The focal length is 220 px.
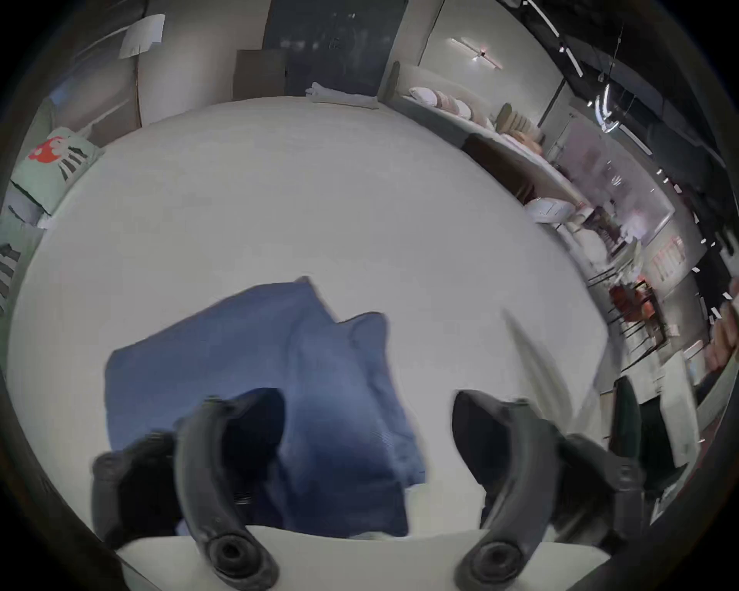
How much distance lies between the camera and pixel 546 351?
0.244 m

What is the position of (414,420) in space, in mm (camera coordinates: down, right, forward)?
(105, 37, 162)

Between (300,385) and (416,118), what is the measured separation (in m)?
2.618

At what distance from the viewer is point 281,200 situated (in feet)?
0.859

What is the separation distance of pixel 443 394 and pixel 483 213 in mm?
380

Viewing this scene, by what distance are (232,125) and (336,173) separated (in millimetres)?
441

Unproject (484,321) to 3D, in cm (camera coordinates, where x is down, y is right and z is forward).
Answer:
(3.2, 13.6, 23.8)

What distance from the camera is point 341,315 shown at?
197mm

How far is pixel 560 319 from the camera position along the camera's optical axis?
295mm

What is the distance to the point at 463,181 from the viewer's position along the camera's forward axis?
46.8cm

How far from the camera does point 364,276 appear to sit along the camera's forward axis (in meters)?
0.227

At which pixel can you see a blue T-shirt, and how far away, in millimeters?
(241,340), 158 millimeters

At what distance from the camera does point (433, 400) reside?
0.175 metres

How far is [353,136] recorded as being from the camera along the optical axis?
46.3 cm

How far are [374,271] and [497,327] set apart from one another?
167mm

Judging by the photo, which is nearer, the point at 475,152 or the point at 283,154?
the point at 283,154

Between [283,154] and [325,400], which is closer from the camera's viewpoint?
[325,400]

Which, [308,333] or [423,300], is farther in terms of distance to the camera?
[423,300]
